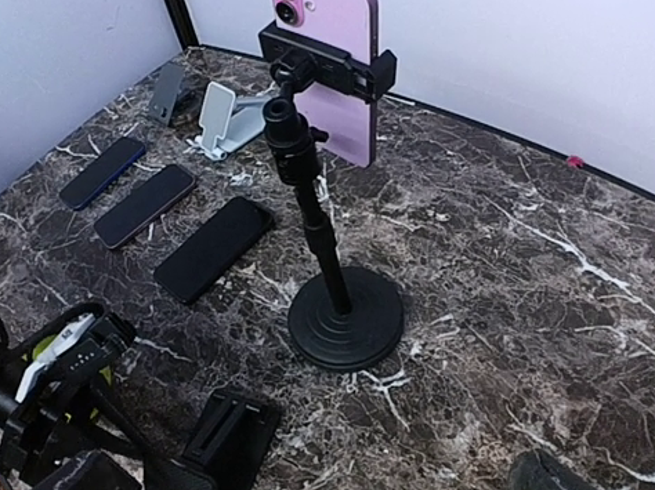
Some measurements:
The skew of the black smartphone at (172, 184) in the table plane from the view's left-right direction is 45 deg.
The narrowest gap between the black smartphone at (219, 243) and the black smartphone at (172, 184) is 68 millimetres.
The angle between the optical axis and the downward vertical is 39 deg.
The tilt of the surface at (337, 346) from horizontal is 4 deg.
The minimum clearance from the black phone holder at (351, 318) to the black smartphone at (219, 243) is 97 millimetres.
